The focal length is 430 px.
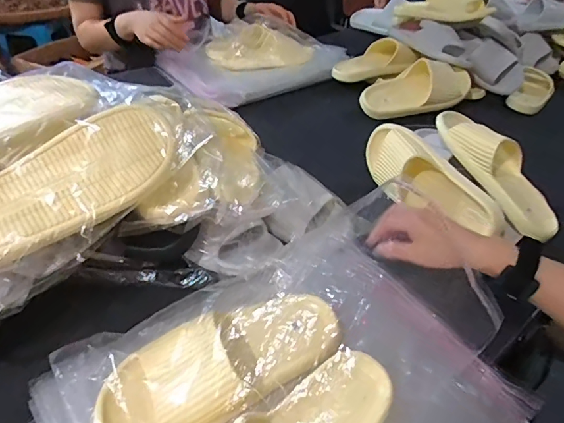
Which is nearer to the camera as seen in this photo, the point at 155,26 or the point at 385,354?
the point at 385,354

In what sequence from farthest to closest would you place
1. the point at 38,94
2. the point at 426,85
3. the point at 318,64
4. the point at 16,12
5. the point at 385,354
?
1. the point at 16,12
2. the point at 318,64
3. the point at 426,85
4. the point at 38,94
5. the point at 385,354

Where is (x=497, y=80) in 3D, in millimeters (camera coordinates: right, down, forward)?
(525, -319, 1009)

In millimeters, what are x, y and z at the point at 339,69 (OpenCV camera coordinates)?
(141, -346, 1034)

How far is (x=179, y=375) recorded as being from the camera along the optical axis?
38.6cm

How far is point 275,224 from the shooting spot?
24.10 inches

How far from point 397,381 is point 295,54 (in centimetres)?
86.6

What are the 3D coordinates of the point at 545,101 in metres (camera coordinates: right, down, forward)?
(0.631, -0.263, 0.986)

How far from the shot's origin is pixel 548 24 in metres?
1.157

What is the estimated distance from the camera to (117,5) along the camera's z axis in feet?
3.749

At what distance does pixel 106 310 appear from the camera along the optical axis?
0.515 m

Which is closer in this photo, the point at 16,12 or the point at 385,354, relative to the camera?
the point at 385,354

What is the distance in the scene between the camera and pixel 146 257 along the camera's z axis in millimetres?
509

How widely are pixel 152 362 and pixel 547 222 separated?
22.62 inches

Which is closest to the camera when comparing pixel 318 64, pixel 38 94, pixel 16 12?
pixel 38 94

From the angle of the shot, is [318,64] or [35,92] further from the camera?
[318,64]

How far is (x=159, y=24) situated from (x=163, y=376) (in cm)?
86.4

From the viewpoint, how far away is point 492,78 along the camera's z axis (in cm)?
100.9

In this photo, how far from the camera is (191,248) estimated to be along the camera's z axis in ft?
1.805

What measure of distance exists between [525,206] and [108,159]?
1.897ft

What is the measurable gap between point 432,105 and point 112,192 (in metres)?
0.727

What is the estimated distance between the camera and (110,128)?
46.9 cm

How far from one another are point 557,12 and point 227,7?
97.8 cm
